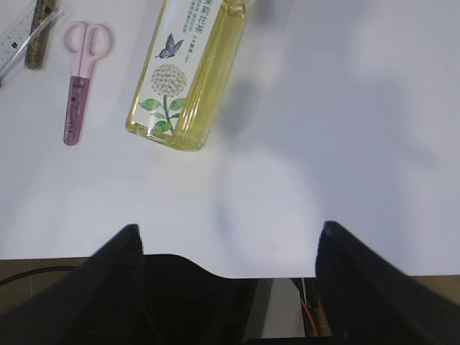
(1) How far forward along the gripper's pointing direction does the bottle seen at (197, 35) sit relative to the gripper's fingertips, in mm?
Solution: It's 185 mm.
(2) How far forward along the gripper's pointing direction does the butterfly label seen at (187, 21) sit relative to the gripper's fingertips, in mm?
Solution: It's 190 mm.
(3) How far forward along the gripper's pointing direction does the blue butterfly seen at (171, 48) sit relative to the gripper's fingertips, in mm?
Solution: It's 185 mm.
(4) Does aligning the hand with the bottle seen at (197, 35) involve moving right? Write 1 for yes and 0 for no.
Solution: 0
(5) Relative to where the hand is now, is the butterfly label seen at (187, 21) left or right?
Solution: Left, I think.
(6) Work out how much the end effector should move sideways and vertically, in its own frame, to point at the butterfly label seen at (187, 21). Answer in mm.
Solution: Shift 27 mm left and 57 mm up.
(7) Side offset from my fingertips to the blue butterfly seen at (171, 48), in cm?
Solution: From here, 4.0 cm left.
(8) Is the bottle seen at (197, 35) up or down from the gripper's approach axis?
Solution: The gripper should go up.
